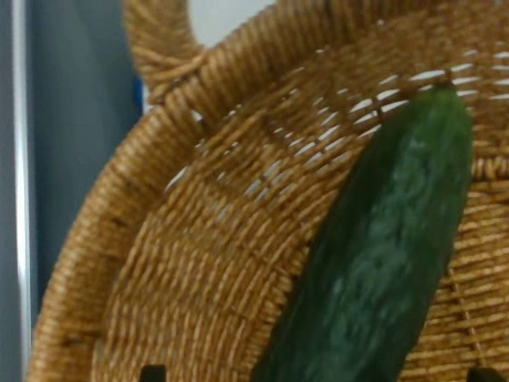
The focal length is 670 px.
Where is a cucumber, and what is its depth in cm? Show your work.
Position in the image: (369, 287)
Edges: (307, 262), (426, 318)
Apparent size = sqrt((426 - 307)**2 + (318 - 262)**2) = 132 px
Physical size ~ 3.8 cm
Depth = focal length * physical size / apparent size = 670 * 3.8 / 132 = 19.3 cm
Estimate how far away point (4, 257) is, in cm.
44.0
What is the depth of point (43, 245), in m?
0.48
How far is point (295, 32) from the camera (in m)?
0.18
